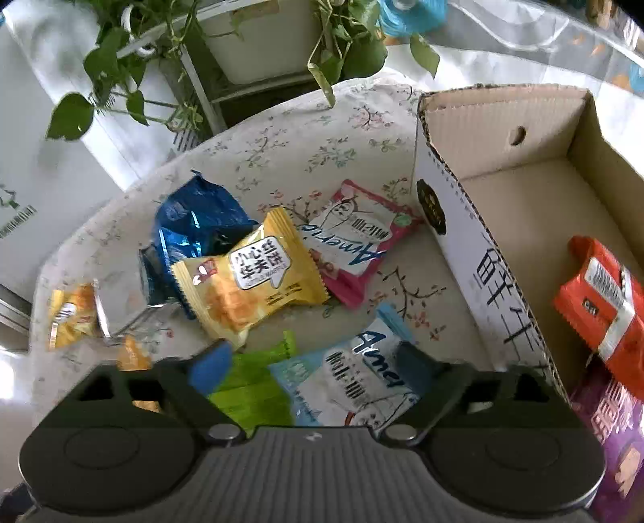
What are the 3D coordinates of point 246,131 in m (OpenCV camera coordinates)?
(-0.075, -0.162, 0.307)

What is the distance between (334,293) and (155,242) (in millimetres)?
125

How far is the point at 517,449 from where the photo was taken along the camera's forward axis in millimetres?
42

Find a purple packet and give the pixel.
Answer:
(612, 438)

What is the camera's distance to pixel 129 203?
286mm

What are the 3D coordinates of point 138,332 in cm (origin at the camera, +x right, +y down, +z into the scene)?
(-13.1, 4.4, 19.6)

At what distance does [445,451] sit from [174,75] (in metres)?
0.59

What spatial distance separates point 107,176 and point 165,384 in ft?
1.01

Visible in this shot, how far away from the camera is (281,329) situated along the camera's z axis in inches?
7.01

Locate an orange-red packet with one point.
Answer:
(603,305)

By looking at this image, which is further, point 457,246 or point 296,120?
point 296,120

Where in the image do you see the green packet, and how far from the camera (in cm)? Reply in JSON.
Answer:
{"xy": [249, 390], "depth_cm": 15.2}

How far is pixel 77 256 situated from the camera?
0.27 metres

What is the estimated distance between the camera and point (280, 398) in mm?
147

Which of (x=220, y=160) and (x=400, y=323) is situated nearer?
(x=400, y=323)

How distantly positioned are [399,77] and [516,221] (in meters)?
0.27

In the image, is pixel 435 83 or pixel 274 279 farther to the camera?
pixel 435 83

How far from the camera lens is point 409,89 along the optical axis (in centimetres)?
29.9

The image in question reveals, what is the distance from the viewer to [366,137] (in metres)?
0.26

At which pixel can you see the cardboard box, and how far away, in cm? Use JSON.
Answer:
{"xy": [463, 225], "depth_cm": 14.0}

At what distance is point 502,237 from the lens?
172mm
